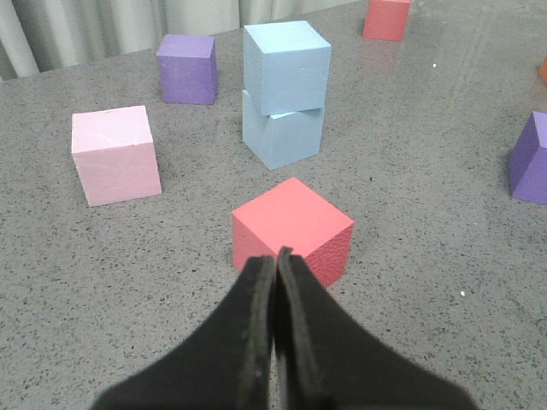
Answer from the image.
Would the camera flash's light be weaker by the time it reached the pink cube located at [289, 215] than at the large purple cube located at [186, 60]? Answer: No
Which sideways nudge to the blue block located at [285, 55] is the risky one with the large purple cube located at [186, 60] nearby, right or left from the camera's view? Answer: Left
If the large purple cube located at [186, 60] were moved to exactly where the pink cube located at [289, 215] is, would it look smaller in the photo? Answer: No
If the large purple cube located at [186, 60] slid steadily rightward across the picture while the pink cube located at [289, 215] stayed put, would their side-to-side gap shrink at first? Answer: Yes
